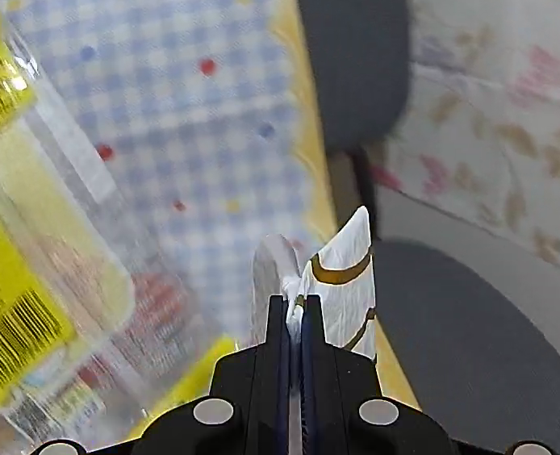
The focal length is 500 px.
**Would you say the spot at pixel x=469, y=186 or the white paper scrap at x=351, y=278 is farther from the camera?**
The spot at pixel x=469, y=186

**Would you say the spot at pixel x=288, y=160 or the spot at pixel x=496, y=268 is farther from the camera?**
The spot at pixel x=496, y=268

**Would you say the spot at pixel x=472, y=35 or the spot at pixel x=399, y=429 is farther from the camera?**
The spot at pixel x=472, y=35

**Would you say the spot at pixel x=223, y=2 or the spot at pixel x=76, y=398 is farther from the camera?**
The spot at pixel x=223, y=2

